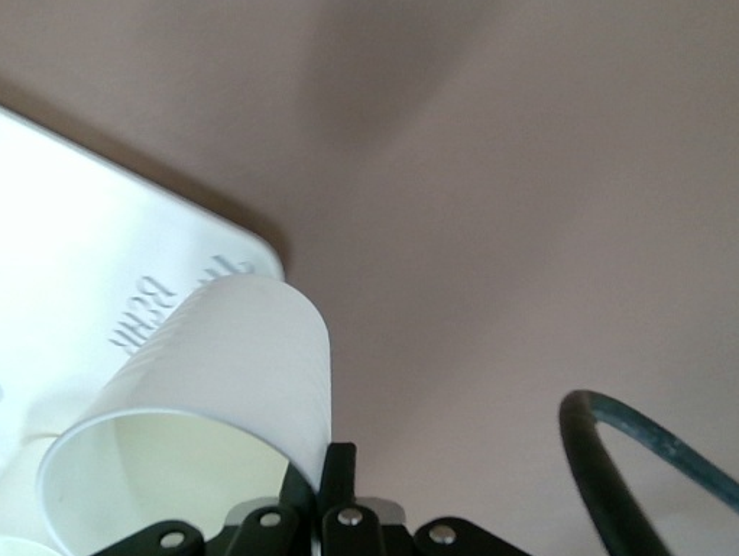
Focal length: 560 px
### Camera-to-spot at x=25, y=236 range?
306 mm

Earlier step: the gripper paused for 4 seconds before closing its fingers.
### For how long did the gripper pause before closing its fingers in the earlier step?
The gripper paused for 4 seconds before closing its fingers.

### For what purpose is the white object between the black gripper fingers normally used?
It is a cup, which is normally used for holding a drink.

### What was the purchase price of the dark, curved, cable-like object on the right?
The photo does not show what the dark, curved object cost, so its price cannot be determined.

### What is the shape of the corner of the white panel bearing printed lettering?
Rounded

